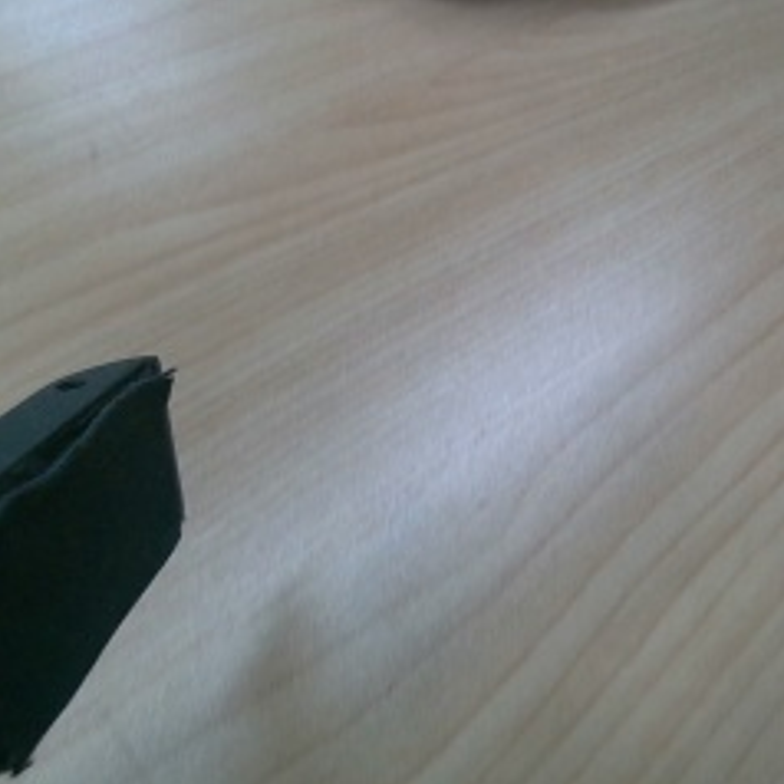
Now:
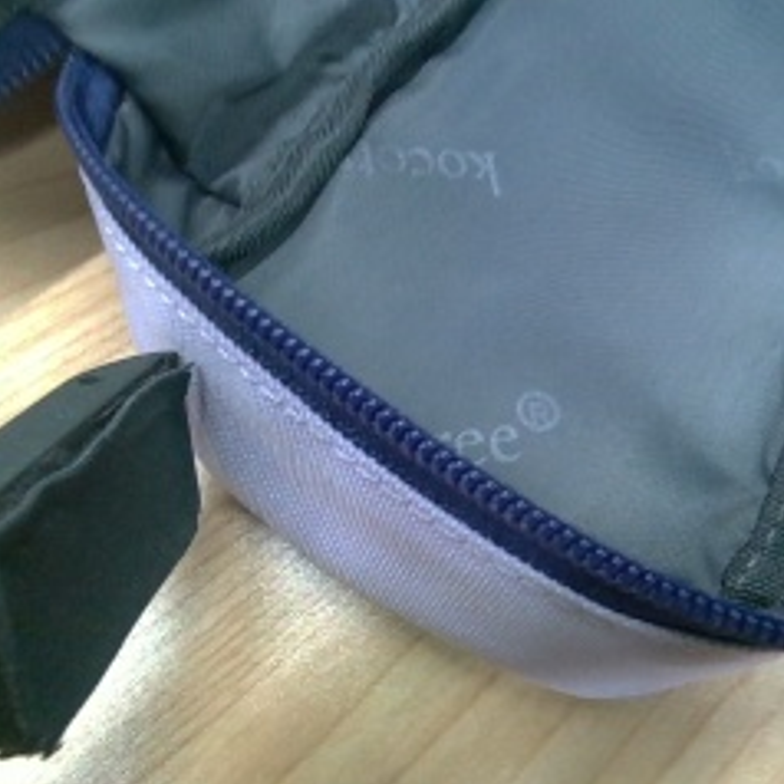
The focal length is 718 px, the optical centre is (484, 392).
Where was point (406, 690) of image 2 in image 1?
[721, 336]
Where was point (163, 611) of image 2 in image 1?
[580, 284]
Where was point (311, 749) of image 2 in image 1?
[671, 357]
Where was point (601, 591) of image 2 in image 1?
moved
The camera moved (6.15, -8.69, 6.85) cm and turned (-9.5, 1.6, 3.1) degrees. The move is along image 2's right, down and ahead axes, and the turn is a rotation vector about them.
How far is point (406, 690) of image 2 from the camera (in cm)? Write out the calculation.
In image 1: (721, 336)
Lens distortion: small
Without the rotation = (721, 336) rotated by (9.5, -1.6, -3.1) degrees = (699, 202)
Parallax in y = 202 - 690 = -488 px
Pixels from centre = 202 - 392 = -190 px
Depth = (focal length * move down - pixels from centre * move ahead) / parallax = (718 * (-8.69) - (-190) * 6.85) / (-488) = (-6239.42 - (-1301.5)) / (-488) = -4937.92 / (-488) = 10.1 cm
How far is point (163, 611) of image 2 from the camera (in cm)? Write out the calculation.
In image 1: (580, 284)
Lens distortion: small
Without the rotation = (580, 284) rotated by (9.5, -1.6, -3.1) degrees = (554, 154)
Parallax in y = 154 - 611 = -457 px
Pixels from centre = 154 - 392 = -238 px
Depth = (focal length * move down - pixels from centre * move ahead) / parallax = (718 * (-8.69) - (-238) * 6.85) / (-457) = (-6239.42 - (-1630.3)) / (-457) = -4609.12 / (-457) = 10.1 cm
